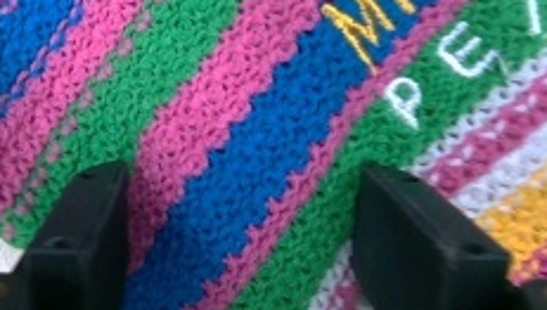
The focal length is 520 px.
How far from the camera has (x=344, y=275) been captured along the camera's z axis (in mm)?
94

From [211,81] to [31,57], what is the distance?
0.111 feet

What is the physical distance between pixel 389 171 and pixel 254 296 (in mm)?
32

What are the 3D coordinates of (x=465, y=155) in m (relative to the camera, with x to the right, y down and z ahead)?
(0.033, 0.000, 0.095)

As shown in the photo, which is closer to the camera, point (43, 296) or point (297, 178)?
point (43, 296)

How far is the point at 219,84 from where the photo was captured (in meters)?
0.091

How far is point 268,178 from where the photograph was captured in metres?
0.092

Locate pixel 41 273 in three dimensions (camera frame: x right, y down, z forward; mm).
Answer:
(-29, 15, 62)

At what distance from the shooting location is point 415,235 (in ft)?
0.251

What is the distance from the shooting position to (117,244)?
8.0 cm

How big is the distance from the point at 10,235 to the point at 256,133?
0.163ft

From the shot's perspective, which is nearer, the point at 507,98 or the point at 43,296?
the point at 43,296

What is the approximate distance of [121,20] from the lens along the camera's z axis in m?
0.091

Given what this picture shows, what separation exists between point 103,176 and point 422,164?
0.183 feet

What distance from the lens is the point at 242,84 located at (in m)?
0.092

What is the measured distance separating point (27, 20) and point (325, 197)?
0.063 m

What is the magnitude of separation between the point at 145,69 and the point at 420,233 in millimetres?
53

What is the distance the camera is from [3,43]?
0.293ft

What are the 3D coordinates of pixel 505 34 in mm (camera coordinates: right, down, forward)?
(39, -21, 96)

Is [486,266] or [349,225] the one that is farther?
[349,225]

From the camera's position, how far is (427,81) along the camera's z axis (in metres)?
0.096
